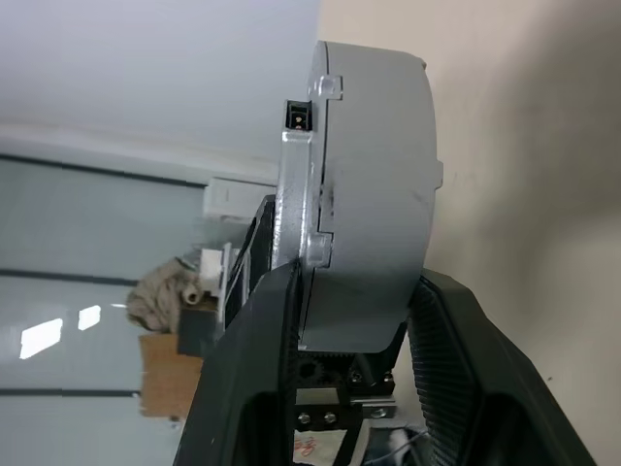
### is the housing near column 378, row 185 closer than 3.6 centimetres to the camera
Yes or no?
No.

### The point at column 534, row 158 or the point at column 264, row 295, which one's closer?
The point at column 264, row 295.

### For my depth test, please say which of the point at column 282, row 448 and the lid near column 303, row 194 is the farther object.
The lid near column 303, row 194.

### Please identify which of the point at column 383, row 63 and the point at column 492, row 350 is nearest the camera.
The point at column 492, row 350.

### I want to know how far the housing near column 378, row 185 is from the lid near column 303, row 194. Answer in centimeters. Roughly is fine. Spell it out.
Two centimetres.

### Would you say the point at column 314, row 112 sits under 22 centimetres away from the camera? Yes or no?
Yes.

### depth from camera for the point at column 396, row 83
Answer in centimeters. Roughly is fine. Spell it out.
Nine centimetres.

